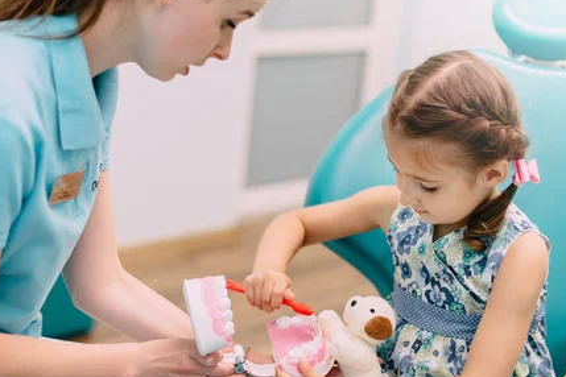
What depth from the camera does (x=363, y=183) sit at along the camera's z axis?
121 centimetres

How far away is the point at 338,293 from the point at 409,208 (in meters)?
1.53

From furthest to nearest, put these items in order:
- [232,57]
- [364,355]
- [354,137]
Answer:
1. [232,57]
2. [354,137]
3. [364,355]

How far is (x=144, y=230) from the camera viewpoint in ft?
8.98

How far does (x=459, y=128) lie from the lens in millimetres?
957

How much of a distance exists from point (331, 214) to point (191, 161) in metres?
1.64

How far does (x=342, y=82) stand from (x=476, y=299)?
2325 millimetres

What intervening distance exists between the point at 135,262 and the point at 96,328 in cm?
43

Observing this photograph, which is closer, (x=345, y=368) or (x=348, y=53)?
(x=345, y=368)

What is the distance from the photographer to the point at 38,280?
3.21 feet

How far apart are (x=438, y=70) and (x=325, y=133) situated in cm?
234

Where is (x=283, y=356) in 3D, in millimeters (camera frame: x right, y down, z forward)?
(0, 180, 983)

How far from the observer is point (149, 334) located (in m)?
1.18

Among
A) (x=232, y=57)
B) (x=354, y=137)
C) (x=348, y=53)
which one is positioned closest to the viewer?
(x=354, y=137)

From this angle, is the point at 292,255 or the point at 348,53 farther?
the point at 348,53

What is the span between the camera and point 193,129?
273cm

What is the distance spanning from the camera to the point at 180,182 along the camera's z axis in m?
2.76

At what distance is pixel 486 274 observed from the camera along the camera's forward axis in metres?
1.00

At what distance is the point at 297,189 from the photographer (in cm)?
328

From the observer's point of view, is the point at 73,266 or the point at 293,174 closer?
the point at 73,266

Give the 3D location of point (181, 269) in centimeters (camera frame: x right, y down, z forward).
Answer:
(-30, 24, 269)

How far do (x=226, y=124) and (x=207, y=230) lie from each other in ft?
1.12

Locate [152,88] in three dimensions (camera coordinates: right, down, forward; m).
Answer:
(-0.36, -0.28, 2.56)
